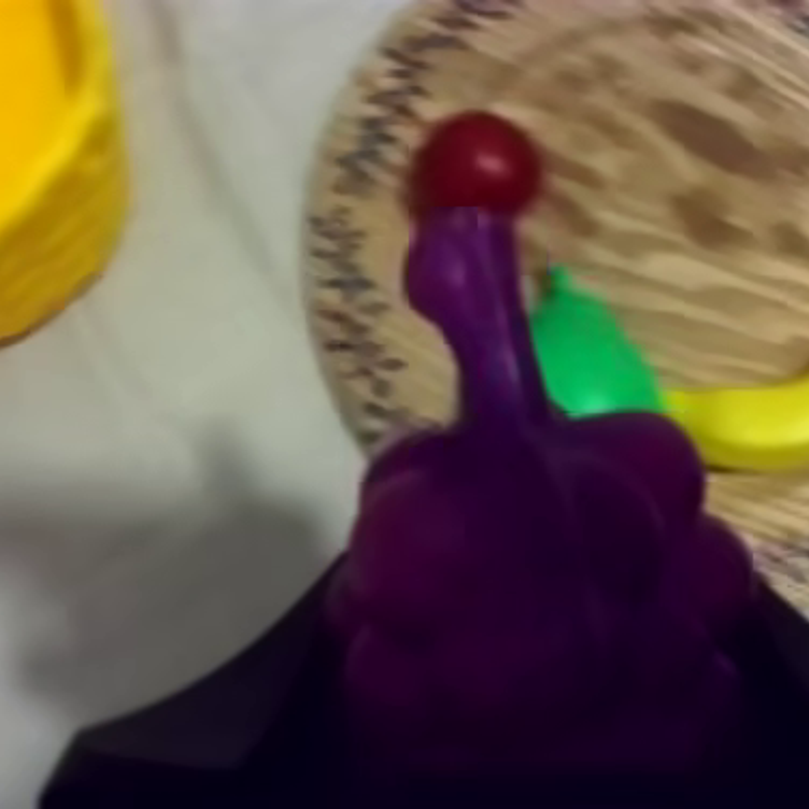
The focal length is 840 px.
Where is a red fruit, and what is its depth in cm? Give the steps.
Location: (478, 164)
Edges: (416, 160), (541, 166)
Size in pixels = √((541 - 416)² + (166 - 160)²) = 125 px
Real size ≈ 4.8 cm
Distance from the camera = focal length × real size / size in pixels = 840 × 4.8 / 125 = 32.3 cm
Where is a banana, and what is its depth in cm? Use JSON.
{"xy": [775, 429], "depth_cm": 31.9}
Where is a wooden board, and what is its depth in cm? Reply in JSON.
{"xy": [745, 136], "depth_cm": 36.6}
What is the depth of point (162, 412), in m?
0.326
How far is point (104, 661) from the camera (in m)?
0.311
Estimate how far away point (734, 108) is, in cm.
36.7
